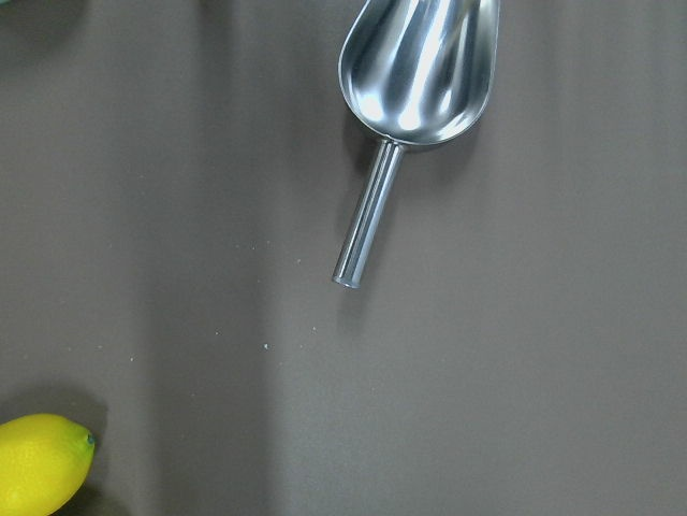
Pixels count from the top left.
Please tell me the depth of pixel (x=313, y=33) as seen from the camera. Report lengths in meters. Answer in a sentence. The depth of pixel (x=313, y=33) is 0.356m.
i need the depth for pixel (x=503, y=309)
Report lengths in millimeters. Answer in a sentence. The camera is separated from pixel (x=503, y=309) by 366mm.
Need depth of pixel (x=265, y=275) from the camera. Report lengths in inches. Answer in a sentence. Seen from the camera, pixel (x=265, y=275) lies at a depth of 14.3in.
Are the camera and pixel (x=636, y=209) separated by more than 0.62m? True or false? false
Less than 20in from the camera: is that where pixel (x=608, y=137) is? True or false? true
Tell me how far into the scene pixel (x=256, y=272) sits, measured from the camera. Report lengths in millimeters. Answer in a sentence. The depth of pixel (x=256, y=272) is 363mm.
